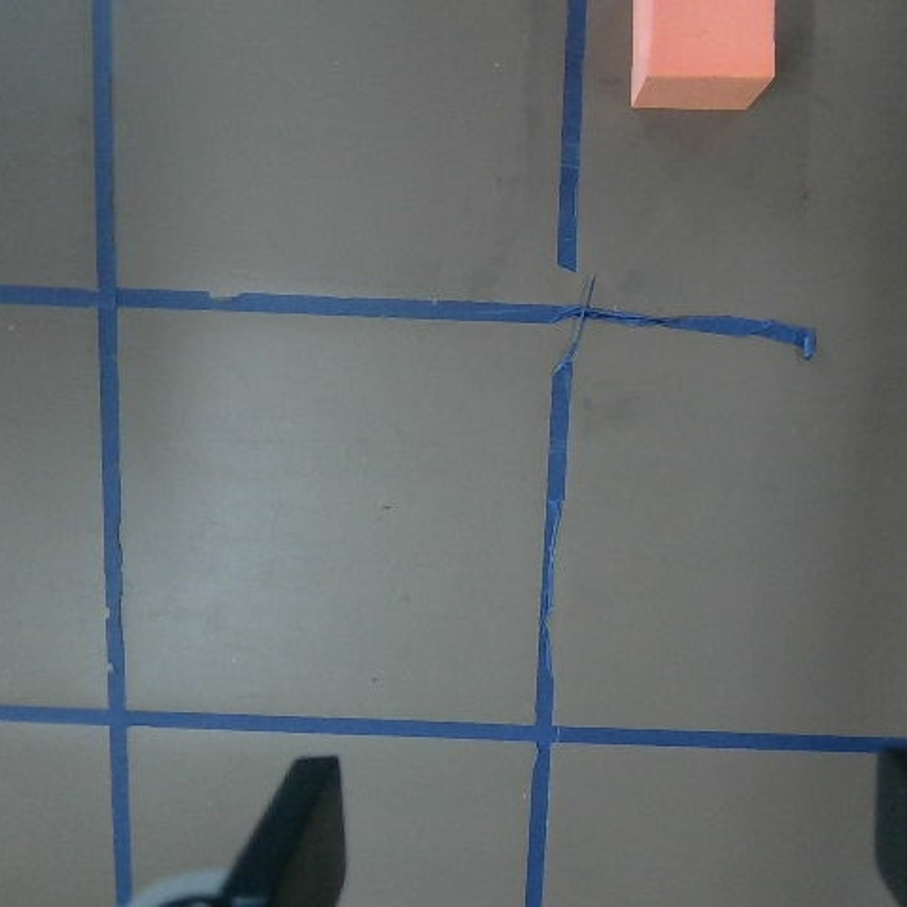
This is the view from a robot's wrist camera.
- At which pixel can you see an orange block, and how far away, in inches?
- (700, 50), 15.5 inches
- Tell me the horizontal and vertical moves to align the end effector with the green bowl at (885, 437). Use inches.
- no green bowl visible
